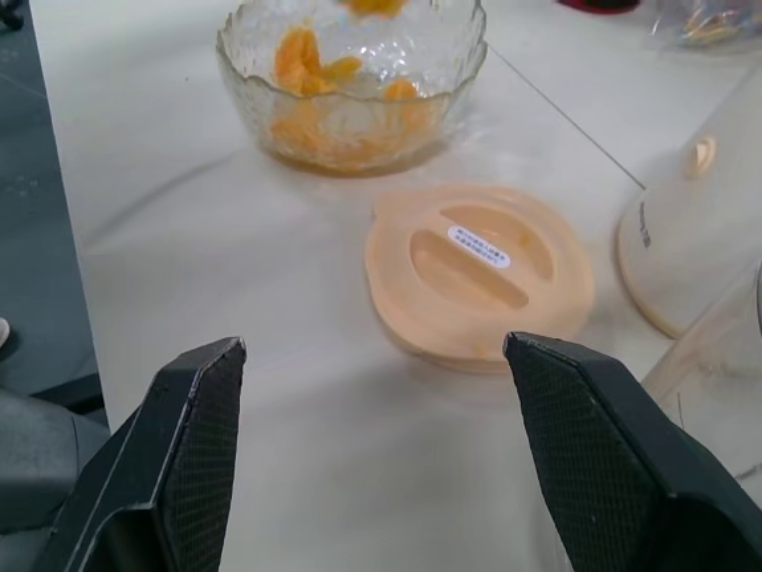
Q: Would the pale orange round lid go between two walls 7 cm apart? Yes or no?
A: No
